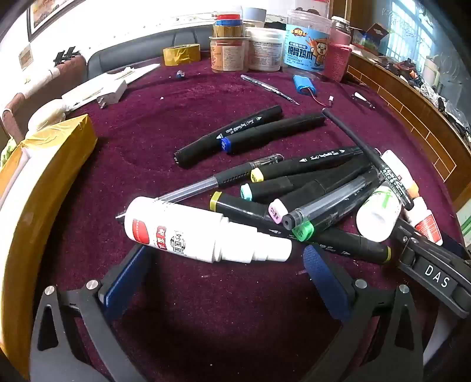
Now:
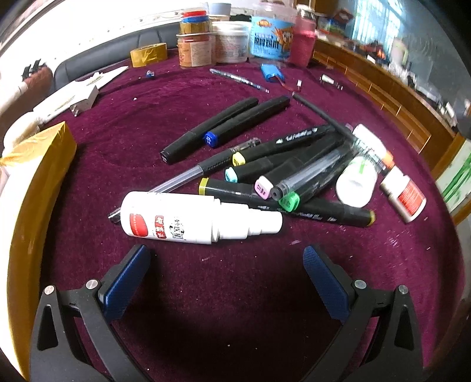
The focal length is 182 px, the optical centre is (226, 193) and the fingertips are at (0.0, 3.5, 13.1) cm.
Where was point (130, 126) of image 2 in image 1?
[153, 126]
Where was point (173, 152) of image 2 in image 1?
[188, 158]
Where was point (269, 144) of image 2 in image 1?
[292, 162]
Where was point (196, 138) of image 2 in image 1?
[214, 145]
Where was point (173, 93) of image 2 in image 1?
[201, 96]
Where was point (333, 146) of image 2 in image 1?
[359, 172]
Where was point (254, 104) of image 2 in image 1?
[279, 115]
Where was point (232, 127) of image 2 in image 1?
[255, 138]
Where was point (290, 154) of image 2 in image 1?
[313, 175]
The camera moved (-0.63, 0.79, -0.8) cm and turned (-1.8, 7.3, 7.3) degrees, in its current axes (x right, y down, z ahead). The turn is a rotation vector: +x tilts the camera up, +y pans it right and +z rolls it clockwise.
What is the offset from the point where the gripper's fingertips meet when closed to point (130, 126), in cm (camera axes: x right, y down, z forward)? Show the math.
Same point in image 1: (153, 126)
Lens distortion: too large to triangulate
Depth ≈ 19.3 cm
Right of the camera ≈ -11.9 cm
Down from the camera ≈ -8.3 cm
Offset = (right, down, depth) - fingertips = (-11.9, -8.3, 19.3) - (0.0, 3.5, 13.1) = (-11.9, -11.8, 6.2) cm
Between the fingers? no
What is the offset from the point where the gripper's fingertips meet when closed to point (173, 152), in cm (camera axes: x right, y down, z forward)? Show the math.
Same point in image 1: (188, 158)
Lens distortion: too large to triangulate
Depth ≈ 15.2 cm
Right of the camera ≈ -4.6 cm
Down from the camera ≈ -3.6 cm
Offset = (right, down, depth) - fingertips = (-4.6, -3.6, 15.2) - (0.0, 3.5, 13.1) = (-4.6, -7.1, 2.1) cm
Between the fingers? no
